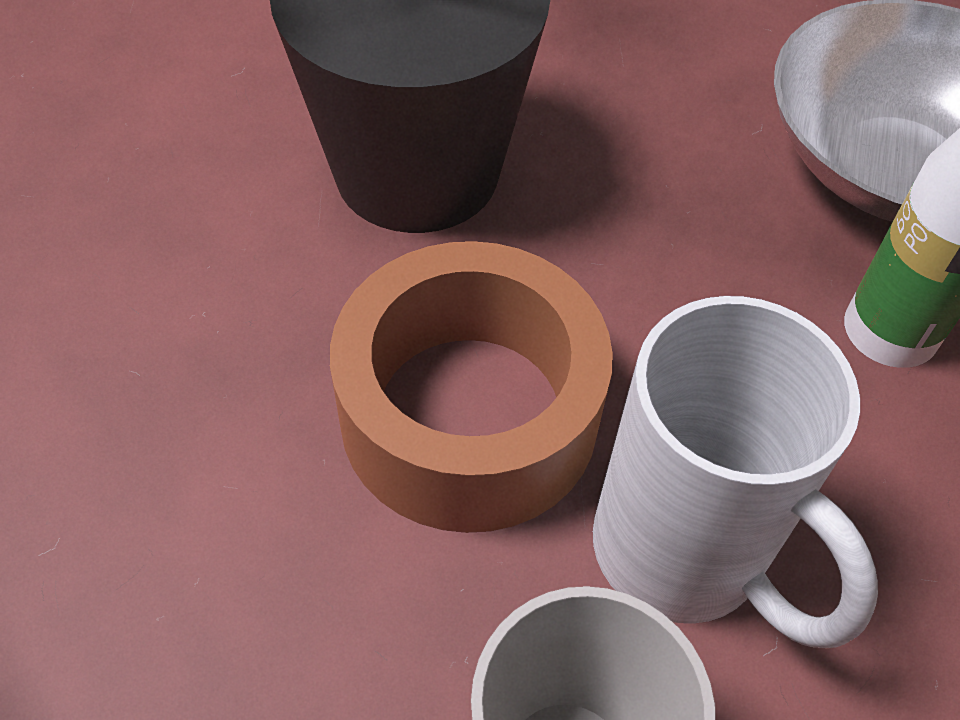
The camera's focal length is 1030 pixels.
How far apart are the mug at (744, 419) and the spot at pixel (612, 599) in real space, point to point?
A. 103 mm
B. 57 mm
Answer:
A
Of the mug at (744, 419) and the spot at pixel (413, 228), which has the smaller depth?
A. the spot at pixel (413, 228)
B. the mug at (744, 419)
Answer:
B
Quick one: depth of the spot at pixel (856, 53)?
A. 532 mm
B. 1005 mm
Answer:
A
